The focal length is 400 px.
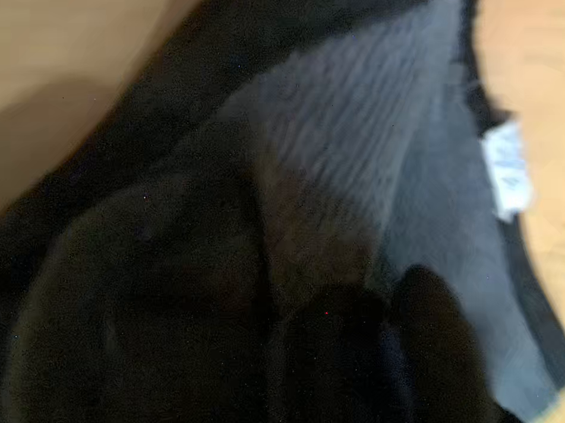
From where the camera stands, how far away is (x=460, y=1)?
0.077 meters

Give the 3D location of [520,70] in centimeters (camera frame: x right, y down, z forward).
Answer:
(5.9, -3.2, 8.9)

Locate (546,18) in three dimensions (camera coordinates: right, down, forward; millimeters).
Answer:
(65, -44, 85)

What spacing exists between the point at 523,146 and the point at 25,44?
11.0cm

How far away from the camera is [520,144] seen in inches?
3.72

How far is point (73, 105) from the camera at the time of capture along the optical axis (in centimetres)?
7.8

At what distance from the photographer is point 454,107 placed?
8.6 cm

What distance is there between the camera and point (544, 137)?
0.096 metres

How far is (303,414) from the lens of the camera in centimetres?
6.3

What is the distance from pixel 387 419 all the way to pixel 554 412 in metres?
0.108

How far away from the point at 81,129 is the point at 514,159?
0.323 feet

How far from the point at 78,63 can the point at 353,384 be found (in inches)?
2.81

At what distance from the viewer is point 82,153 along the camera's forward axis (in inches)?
3.13

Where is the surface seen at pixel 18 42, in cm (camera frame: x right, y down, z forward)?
(-4.5, -2.8, 7.4)

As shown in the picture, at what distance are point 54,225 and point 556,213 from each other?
12.3cm

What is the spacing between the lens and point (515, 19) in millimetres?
84

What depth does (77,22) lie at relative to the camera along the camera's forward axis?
74 millimetres

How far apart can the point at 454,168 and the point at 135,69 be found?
72 mm
